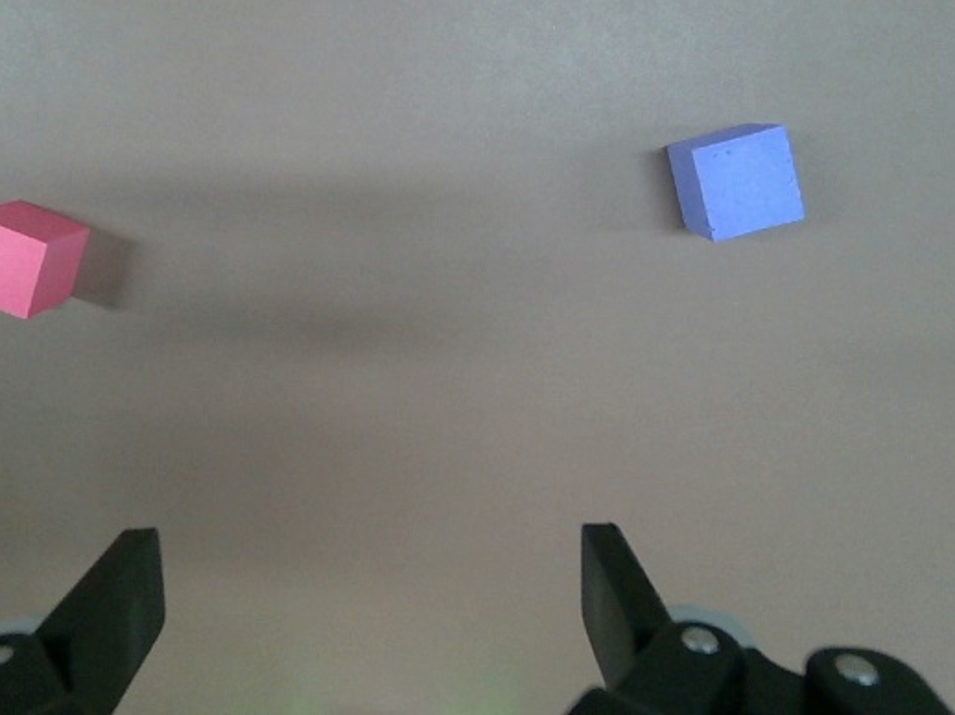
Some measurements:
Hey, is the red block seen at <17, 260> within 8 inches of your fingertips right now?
no
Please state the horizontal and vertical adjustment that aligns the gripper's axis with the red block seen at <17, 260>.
left 10.4 inches, up 1.3 inches
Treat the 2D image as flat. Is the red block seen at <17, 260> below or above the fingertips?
above
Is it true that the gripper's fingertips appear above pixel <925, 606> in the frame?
yes
